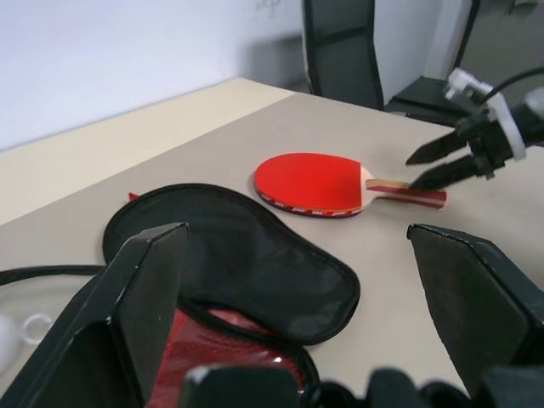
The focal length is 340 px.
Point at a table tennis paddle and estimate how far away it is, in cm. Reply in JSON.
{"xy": [314, 184], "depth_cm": 44.5}
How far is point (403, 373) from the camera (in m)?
0.05
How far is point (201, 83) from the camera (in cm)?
84.8
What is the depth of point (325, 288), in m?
0.30
